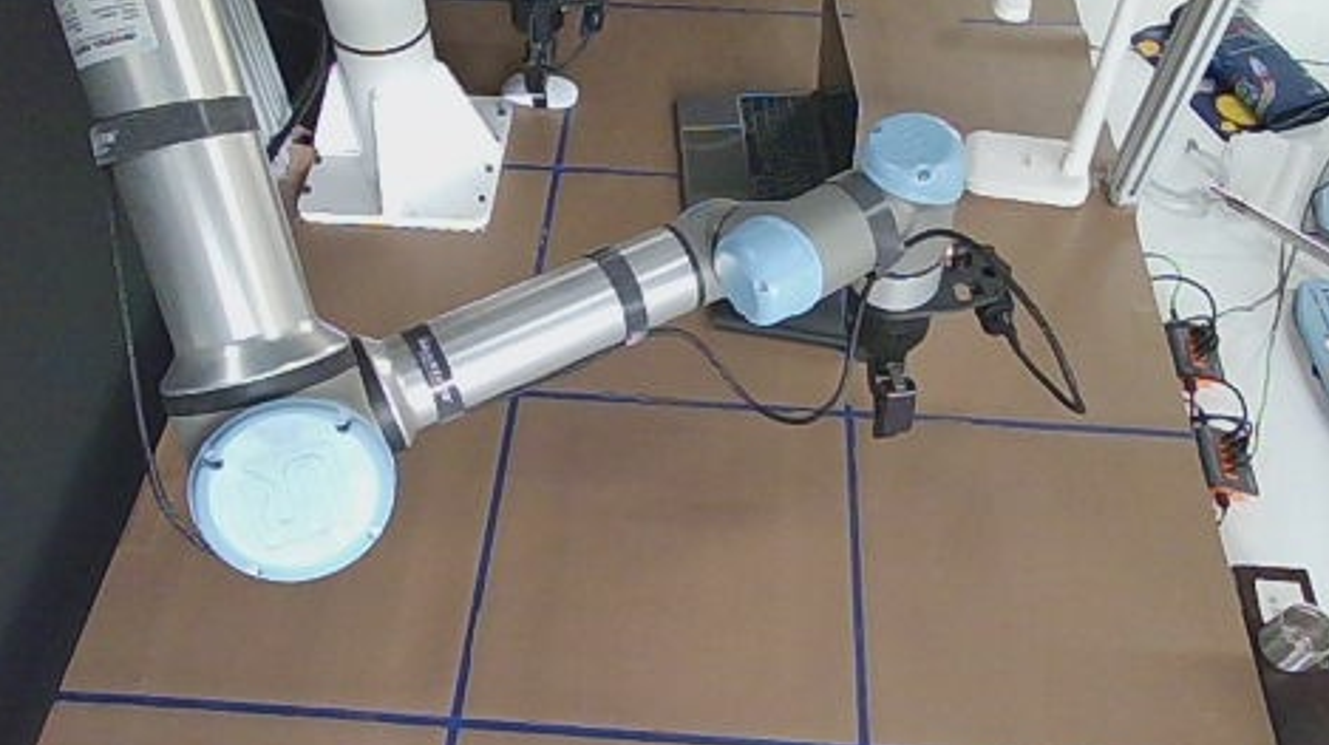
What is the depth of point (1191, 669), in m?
1.057
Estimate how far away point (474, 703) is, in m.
1.032
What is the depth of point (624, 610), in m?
1.090
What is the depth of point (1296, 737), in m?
1.049
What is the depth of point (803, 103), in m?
1.565
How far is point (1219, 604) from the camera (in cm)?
109.5
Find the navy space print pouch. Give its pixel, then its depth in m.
(1245, 86), 1.737 m
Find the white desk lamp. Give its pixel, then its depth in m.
(1001, 168), 1.450 m
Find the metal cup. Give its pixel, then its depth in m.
(1302, 635), 1.088 m
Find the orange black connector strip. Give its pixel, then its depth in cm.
(1228, 451), 128.4 cm
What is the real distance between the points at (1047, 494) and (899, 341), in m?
0.396
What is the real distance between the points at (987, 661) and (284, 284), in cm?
77.6
